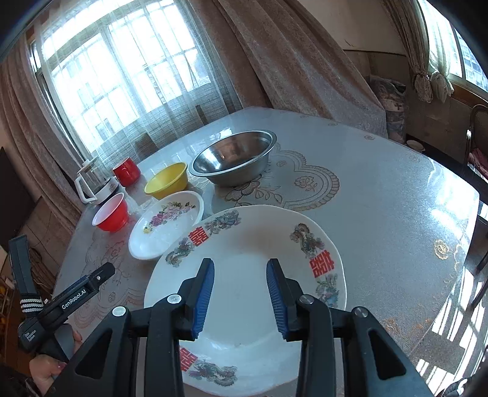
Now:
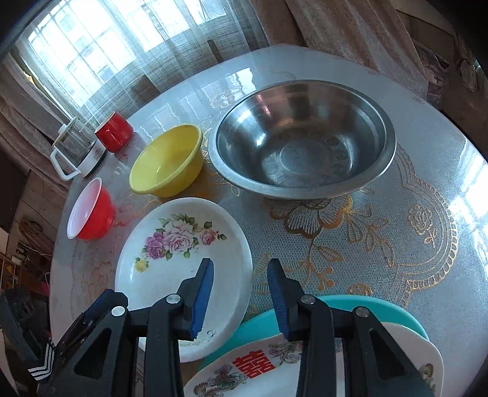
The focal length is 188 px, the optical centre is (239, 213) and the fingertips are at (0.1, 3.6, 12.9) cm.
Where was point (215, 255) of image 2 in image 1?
[189, 215]
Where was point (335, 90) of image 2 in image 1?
[250, 133]
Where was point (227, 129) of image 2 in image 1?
[199, 160]
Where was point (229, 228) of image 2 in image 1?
[197, 200]
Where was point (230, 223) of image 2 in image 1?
[198, 197]
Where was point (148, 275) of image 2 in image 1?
[151, 235]
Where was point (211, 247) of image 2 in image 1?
[188, 213]
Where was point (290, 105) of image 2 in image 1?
[231, 148]
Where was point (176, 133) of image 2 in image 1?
[171, 168]
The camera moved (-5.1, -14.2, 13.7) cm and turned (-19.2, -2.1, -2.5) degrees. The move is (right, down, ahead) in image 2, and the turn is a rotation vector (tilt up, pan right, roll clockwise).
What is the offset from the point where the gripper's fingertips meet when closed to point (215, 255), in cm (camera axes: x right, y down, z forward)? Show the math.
Match in image 1: (189, 215)
Lens distortion: small
Without the rotation = (189, 215) rotated by (19.2, 2.1, 2.5) degrees = (195, 148)
Parallax in y = 148 − 255 = -107 px
Pixels from centre = 148 − 213 = -65 px
Depth = (focal length × move down − pixels from centre × move ahead) / parallax = (188 × (-14.2) − (-65) × 13.7) / (-107) = (-2669.6 − (-890.5)) / (-107) = -1779.1 / (-107) = 16.6 cm
Right of the camera = (x − centre x) × depth / focal length = (215 − 239) × 16.6 / 188 = -2.1 cm
Down from the camera = (y − centre y) × depth / focal length = (255 − 213) × 16.6 / 188 = 3.7 cm
From the fingertips = (right, down, depth) − fingertips = (-2.1, 3.7, 16.6) − (0.1, 3.6, 12.9) = (-2.2, 0.1, 3.7) cm
Between the fingers? no
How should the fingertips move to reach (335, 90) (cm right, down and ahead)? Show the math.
Match in image 1: (250, 133)
Lens distortion: too large to triangulate
Depth by eye ≈ 15.5 cm
Right of the camera ≈ 10.6 cm
Down from the camera ≈ -13.6 cm
From the fingertips = (right, down, depth) − fingertips = (10.6, -13.6, 15.5) − (0.1, 3.6, 12.9) = (10.5, -17.2, 2.6) cm
Between the fingers? no
